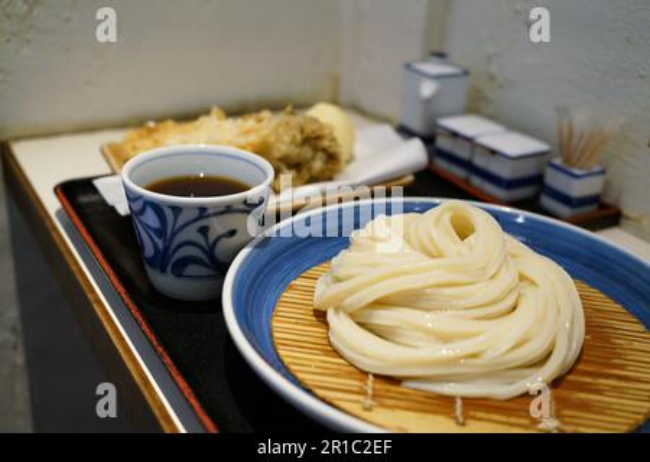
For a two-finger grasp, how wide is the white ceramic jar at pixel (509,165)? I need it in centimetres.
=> 6.2
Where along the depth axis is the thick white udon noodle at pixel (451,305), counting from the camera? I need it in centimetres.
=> 61.9
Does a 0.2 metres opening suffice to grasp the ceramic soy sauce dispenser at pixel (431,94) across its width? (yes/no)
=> Yes.
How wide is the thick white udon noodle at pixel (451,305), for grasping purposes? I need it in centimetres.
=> 12.0
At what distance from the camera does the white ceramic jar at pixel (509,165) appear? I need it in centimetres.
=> 81.4
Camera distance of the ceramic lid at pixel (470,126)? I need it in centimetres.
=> 87.4
